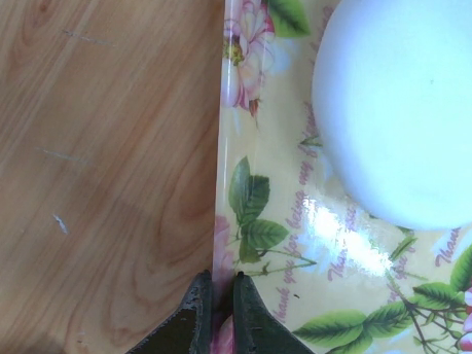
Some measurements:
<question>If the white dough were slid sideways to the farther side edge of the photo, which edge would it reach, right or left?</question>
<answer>left</answer>
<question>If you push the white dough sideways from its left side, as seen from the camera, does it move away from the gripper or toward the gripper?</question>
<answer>away from the gripper</answer>
